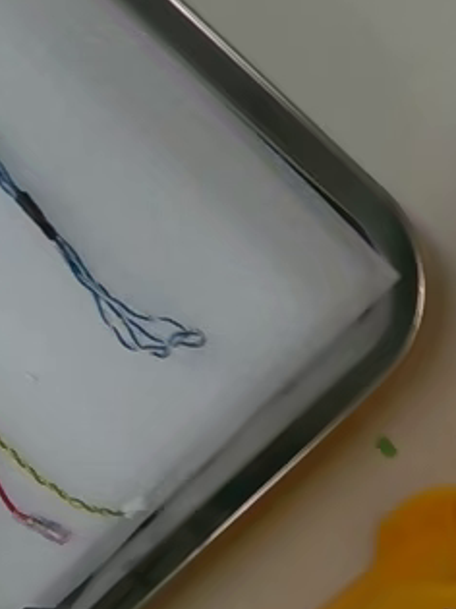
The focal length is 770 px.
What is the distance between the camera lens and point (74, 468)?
0.969 ft

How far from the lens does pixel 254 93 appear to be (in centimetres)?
21.0

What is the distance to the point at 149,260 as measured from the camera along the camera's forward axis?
0.26 metres

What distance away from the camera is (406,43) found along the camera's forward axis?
22.6 centimetres

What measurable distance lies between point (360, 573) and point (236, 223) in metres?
0.14

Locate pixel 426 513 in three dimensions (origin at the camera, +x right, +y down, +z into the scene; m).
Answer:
(0.068, 0.071, 0.261)

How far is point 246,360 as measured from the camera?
26.3 centimetres

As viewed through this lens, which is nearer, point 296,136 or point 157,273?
point 296,136

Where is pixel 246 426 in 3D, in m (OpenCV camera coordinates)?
(0.007, 0.042, 0.268)

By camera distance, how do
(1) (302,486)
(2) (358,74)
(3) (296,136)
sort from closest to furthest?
1. (3) (296,136)
2. (2) (358,74)
3. (1) (302,486)

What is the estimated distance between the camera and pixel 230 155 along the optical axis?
24.8 centimetres

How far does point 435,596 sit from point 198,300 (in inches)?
4.68

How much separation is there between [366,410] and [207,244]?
0.08 metres

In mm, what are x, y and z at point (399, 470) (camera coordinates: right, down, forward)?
(60, 58, 267)

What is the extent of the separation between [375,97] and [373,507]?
0.468ft

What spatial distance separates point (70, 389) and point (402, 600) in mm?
142

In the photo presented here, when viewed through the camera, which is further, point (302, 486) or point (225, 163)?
point (302, 486)

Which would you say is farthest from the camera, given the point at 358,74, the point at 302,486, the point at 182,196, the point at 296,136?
the point at 302,486

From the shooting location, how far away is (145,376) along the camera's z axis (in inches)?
10.88

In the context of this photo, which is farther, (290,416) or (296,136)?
(290,416)

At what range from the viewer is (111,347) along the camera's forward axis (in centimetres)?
27.7

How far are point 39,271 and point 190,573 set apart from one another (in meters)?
0.13

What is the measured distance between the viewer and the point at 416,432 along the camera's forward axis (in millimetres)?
261
